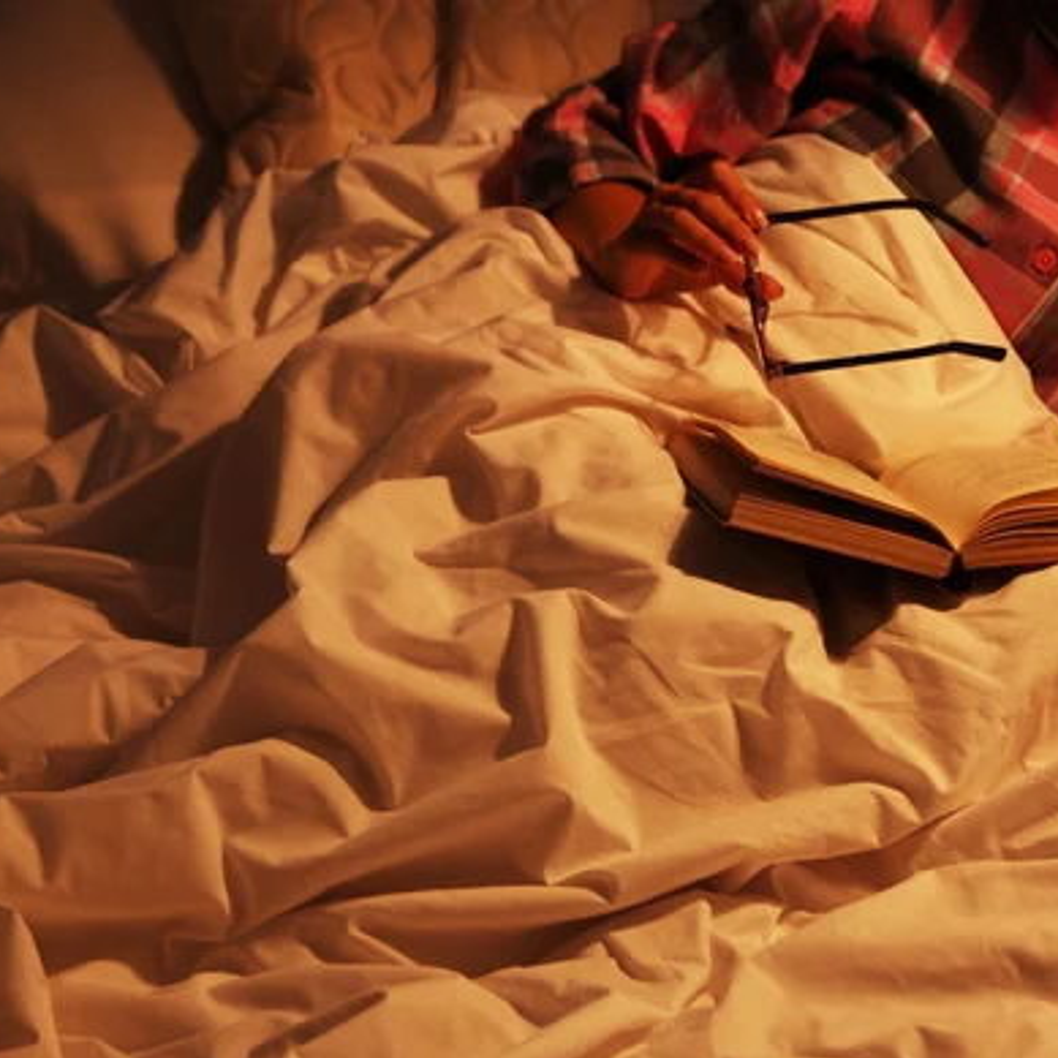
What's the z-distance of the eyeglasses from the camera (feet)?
4.2
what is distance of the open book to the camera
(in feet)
3.9
